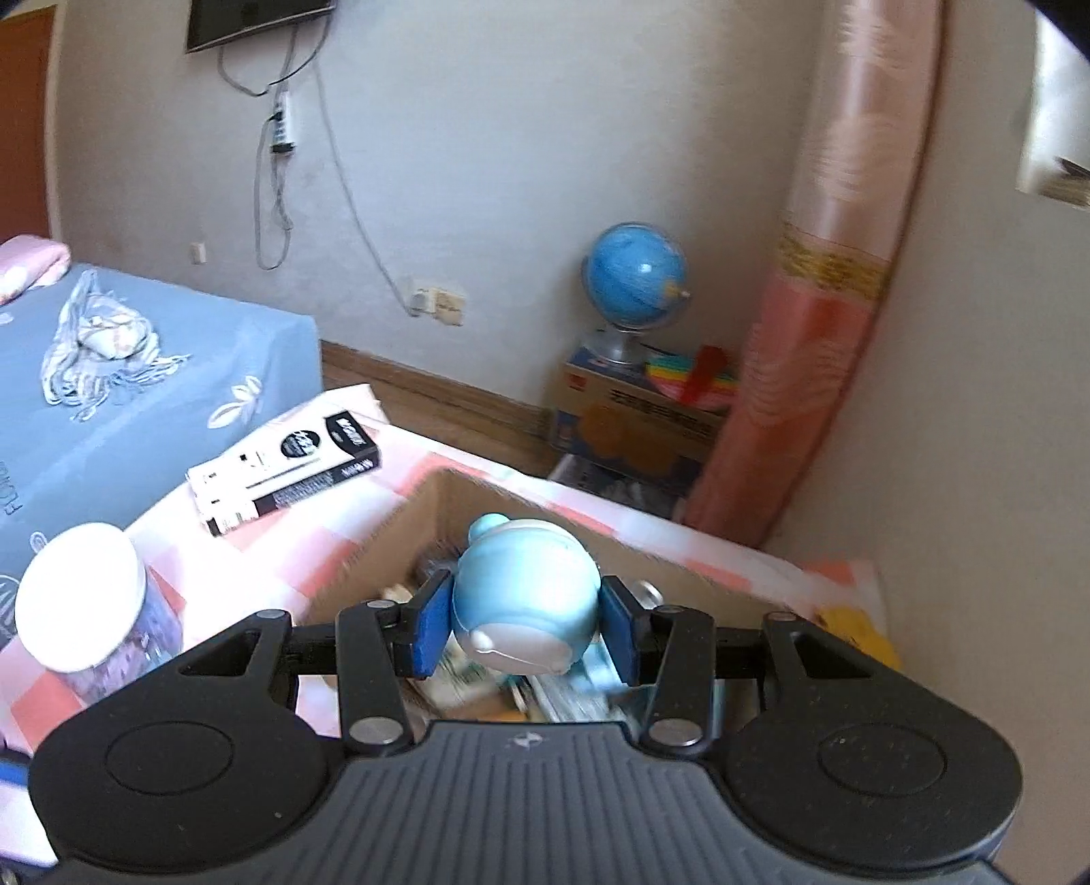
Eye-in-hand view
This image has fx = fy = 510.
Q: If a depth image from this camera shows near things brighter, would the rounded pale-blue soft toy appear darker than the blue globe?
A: no
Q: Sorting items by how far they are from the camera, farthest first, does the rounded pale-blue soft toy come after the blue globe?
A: yes
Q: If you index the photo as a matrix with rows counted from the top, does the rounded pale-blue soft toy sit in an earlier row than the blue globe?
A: no
